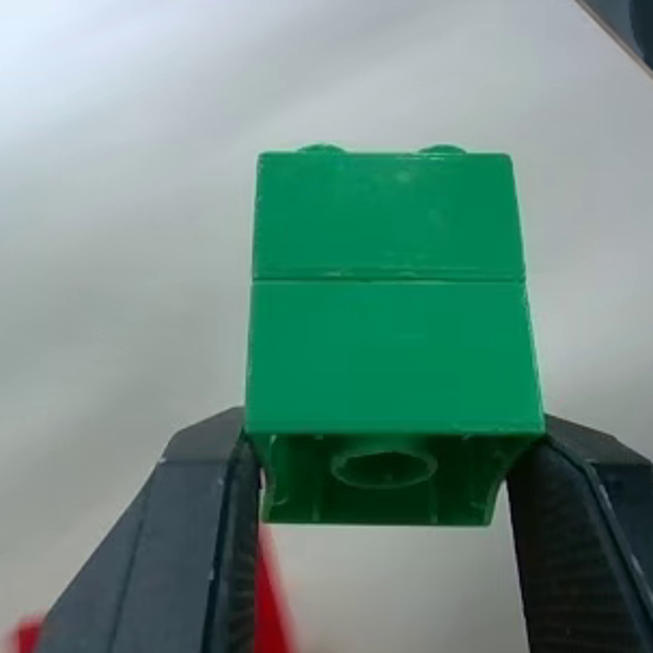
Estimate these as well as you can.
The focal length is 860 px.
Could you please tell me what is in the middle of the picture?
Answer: It is a pair of green toy building bricks stacked together.
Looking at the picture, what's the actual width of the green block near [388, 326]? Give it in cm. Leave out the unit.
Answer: 3.0
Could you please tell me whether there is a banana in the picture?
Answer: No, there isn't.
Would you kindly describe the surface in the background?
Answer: It is a plain, pale surface that looks white or light grey.
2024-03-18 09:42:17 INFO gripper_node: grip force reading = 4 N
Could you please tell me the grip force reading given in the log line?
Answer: 4 N
